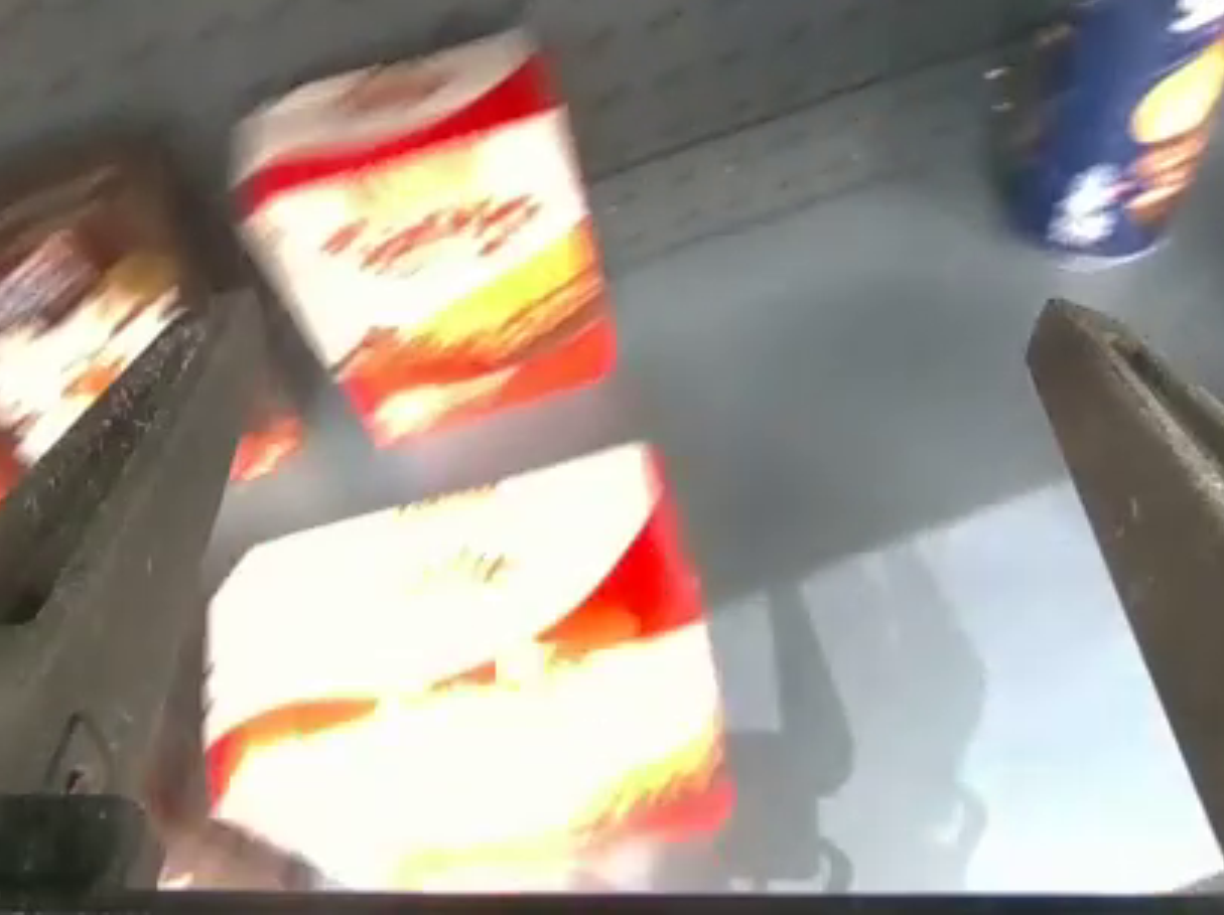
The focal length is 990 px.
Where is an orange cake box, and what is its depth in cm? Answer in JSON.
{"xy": [409, 176], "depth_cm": 31.9}
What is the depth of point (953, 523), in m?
0.332
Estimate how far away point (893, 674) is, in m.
0.304
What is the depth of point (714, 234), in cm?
43.0
